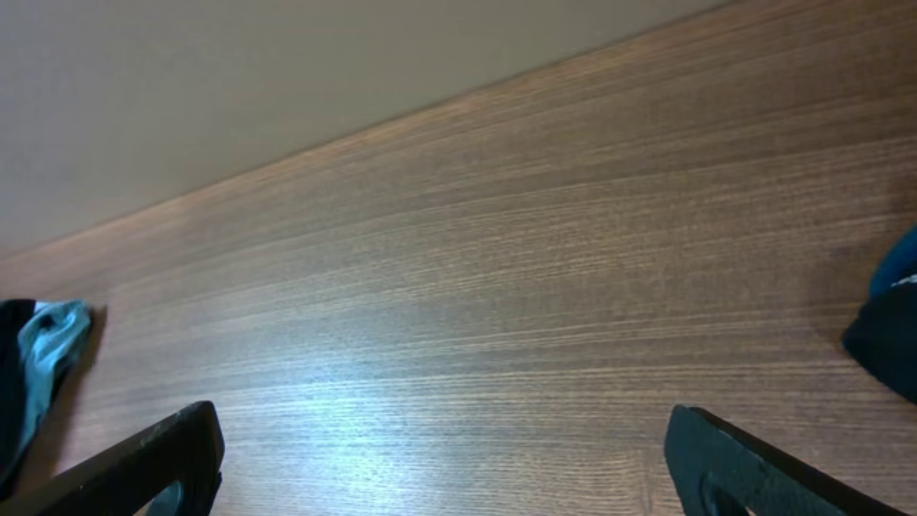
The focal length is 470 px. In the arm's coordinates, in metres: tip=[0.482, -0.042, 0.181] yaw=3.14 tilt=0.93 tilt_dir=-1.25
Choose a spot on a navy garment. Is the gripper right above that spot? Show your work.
Navy garment: pixel (887, 323)
Going straight down, the gripper lands at: (590, 455)
Offset right in the image ≈ 0.137 m
Offset up in the image ≈ 0.051 m
Image right, in the arm's axes = (cos(yaw), sin(yaw)) = (cos(3.14), sin(3.14)) = (-1.000, 0.002)
Image up, in the arm's axes = (-sin(yaw), cos(yaw)) = (-0.002, -1.000)
Move = offset right × image right + offset up × image up = 0.137 × (-1.000, 0.002) + 0.051 × (-0.002, -1.000) = (-0.137, -0.051) m
Target = tip + move = (0.482, -0.042) + (-0.137, -0.051) = (0.345, -0.093) m
Length of the move = √((-0.137)² + (-0.051)²) = 0.146 m
Lined up (within 0.02 m)? 0.146 ≥ 0.02, so no
